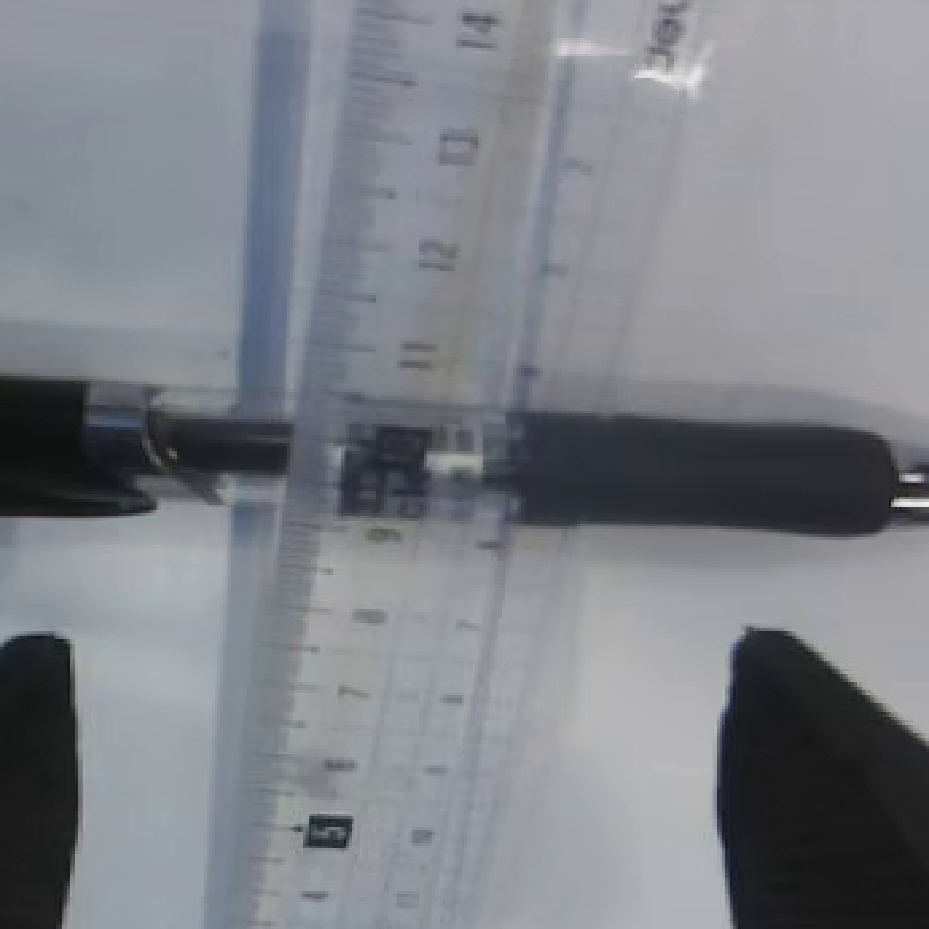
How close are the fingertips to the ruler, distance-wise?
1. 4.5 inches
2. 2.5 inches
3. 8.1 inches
2
